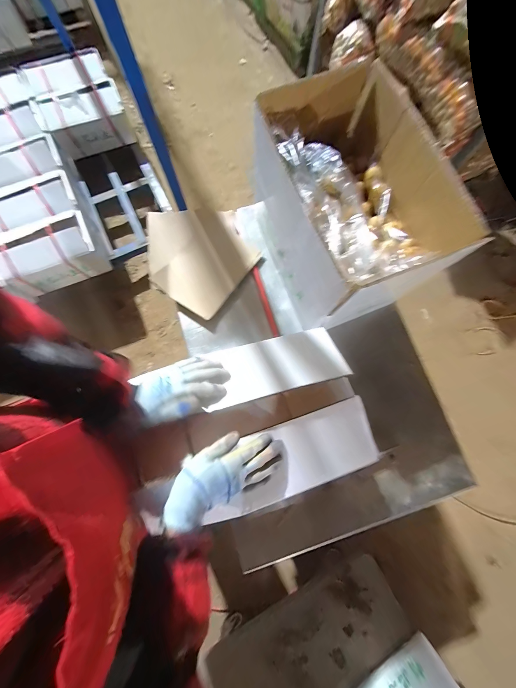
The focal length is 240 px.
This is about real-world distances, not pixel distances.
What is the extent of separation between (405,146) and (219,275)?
537 mm

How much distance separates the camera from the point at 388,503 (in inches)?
21.89

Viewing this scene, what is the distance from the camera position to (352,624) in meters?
0.983

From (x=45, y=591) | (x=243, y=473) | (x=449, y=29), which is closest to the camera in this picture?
(x=45, y=591)

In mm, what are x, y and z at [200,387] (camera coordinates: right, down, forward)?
(-88, 67, 366)

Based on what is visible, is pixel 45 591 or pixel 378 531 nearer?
pixel 45 591

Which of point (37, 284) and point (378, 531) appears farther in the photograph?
point (378, 531)

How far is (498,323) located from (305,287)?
1.666 metres

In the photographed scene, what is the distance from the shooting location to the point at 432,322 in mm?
1452

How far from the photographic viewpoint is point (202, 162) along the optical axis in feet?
5.469

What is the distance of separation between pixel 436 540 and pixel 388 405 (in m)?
1.736

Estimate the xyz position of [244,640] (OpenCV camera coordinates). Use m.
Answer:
(-0.053, 1.182, 0.952)

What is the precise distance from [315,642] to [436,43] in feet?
8.351

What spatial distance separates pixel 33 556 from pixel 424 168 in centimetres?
70.0

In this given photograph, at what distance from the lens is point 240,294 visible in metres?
0.648

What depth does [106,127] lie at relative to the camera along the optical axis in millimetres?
1361

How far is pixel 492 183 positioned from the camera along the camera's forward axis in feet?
5.205

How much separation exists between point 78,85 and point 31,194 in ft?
2.467

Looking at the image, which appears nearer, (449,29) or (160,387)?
(160,387)

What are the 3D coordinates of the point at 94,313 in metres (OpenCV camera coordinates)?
(-0.929, -0.175, 1.360)

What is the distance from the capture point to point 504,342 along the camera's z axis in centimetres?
151.1

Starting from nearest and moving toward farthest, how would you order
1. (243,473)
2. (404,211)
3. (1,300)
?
(1,300) < (243,473) < (404,211)

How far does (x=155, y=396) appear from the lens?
1.141 ft
